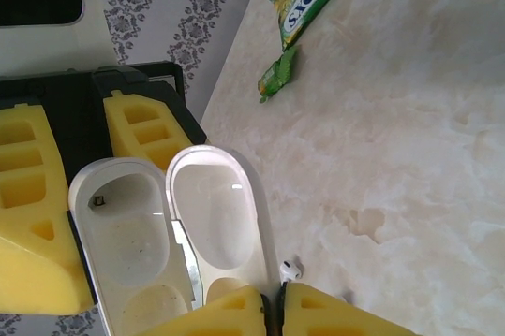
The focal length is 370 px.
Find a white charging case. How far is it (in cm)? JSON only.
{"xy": [138, 226], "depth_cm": 9.2}
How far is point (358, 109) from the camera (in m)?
0.366
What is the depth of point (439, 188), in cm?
26.4
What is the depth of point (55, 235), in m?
0.083
